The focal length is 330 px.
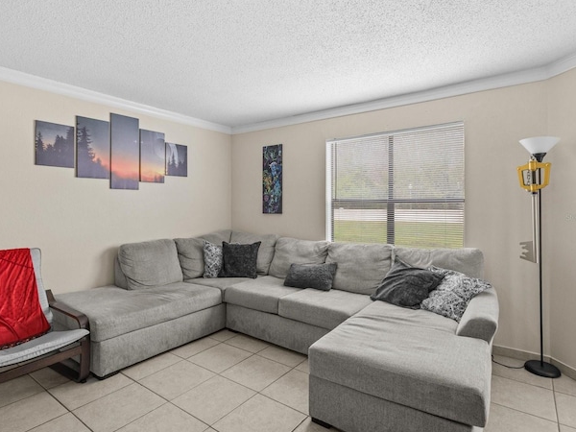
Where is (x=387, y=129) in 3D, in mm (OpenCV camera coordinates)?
(1133, -989, 3689)

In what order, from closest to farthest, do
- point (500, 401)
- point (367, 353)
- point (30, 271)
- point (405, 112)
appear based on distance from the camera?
point (367, 353), point (500, 401), point (30, 271), point (405, 112)

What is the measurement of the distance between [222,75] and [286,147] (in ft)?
5.48

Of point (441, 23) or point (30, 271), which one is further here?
point (30, 271)

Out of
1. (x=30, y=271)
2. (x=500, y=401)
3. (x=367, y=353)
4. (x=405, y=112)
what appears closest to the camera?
(x=367, y=353)

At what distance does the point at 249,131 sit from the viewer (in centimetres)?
499

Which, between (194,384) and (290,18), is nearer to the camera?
(290,18)

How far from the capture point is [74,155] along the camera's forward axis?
3.46 m

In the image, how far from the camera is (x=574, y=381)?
2.54m

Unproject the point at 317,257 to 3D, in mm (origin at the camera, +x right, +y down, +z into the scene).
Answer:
(346, 490, 3814)

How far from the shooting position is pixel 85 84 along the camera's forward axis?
3.35m

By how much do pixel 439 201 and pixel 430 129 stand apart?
765 mm

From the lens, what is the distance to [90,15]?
2115 mm

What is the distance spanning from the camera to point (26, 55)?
8.80 feet

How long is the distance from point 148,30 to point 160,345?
2.62m

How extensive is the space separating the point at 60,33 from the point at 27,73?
109 centimetres

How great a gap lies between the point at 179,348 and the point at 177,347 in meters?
0.03

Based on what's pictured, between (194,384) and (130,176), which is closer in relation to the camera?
(194,384)

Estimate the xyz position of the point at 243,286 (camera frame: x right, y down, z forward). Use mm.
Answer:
(-491, 780, 3610)

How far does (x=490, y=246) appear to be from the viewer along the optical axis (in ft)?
10.1

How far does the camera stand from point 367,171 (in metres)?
3.90

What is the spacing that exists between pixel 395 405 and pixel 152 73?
10.6ft

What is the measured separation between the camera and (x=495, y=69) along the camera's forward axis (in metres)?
2.85
